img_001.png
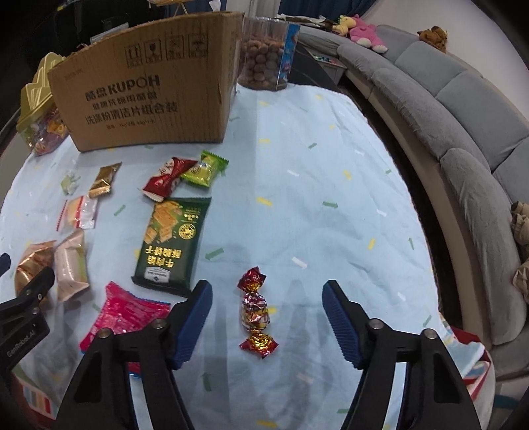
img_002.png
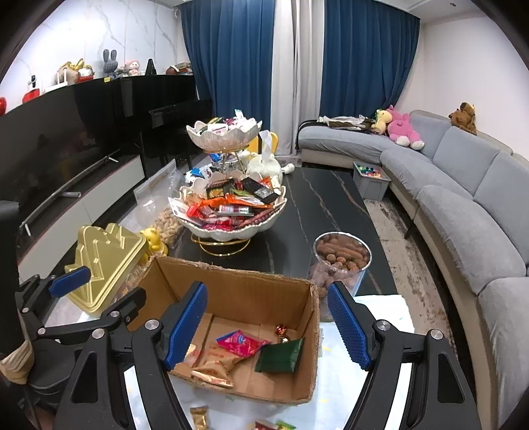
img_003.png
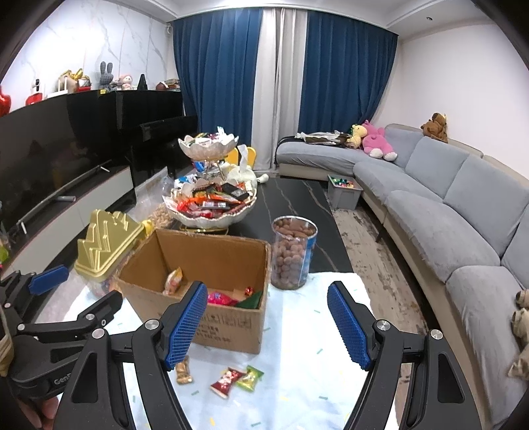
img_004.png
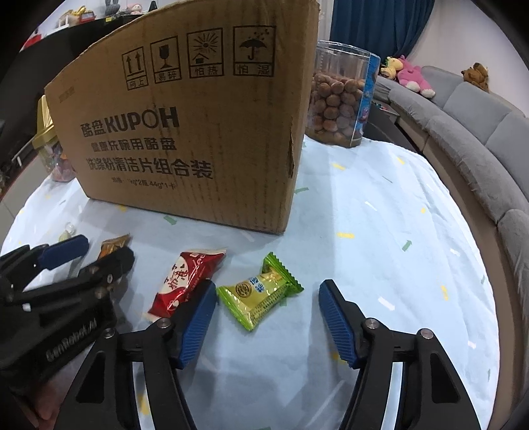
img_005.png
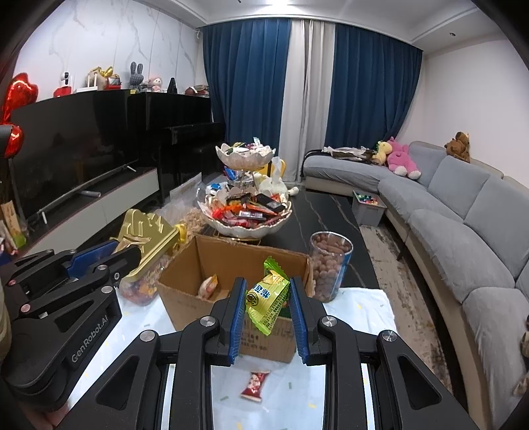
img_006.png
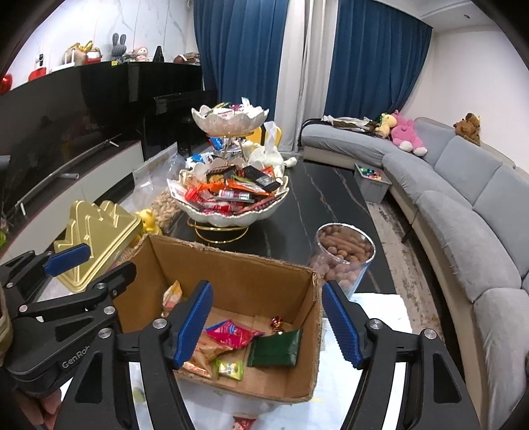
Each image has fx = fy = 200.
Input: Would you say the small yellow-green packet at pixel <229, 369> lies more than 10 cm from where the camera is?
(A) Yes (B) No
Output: A
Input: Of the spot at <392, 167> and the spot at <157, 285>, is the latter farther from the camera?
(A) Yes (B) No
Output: B
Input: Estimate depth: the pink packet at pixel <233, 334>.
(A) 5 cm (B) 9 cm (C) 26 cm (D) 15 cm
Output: C
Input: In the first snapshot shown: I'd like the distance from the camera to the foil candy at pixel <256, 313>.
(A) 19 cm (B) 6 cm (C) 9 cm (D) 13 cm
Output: D
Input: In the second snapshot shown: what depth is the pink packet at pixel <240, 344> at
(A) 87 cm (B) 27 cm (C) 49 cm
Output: B
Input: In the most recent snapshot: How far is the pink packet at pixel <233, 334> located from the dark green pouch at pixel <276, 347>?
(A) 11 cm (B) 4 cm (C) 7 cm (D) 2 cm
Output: C
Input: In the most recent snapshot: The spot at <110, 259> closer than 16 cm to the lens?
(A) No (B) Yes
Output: A
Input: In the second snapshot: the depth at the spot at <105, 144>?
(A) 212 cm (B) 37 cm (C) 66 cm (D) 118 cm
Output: D
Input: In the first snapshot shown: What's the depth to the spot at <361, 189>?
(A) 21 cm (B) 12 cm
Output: A
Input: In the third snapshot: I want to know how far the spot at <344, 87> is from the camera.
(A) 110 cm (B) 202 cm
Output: B
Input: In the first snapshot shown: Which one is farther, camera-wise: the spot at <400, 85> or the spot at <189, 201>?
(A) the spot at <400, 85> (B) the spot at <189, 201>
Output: A
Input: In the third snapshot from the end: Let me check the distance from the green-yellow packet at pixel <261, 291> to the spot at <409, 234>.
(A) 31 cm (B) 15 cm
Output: B
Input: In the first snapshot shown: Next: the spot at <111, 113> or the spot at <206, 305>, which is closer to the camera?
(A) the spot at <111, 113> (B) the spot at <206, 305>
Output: B
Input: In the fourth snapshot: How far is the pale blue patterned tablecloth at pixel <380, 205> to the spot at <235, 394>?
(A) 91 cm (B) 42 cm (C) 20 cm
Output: C
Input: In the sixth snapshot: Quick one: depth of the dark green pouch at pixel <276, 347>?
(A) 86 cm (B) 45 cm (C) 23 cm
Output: C
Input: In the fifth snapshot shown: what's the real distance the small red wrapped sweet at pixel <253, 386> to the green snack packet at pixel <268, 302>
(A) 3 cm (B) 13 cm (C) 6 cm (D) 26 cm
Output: D
